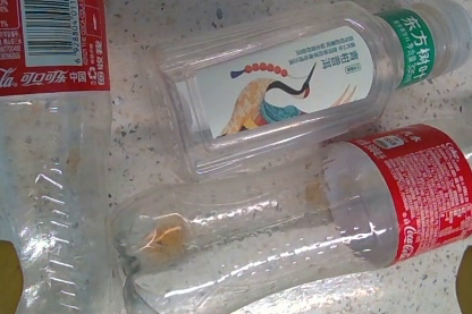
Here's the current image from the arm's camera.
If you cut the photo in half but wanted to keep the smaller red-capped bottle @ (322, 231), which half would you keep, right or left? right
Would pulling the large red-labelled bottle @ (16, 118) toward the smaller red-capped bottle @ (322, 231) mean dragging it to the left in the image? no
Would a robot that believes the white-labelled bottle @ (311, 84) is further right than the large red-labelled bottle @ (16, 118) in this view be mistaken? no
In a coordinate system for this image where y increases upward, would the large red-labelled bottle @ (16, 118) get a higher y value than the smaller red-capped bottle @ (322, 231)? yes
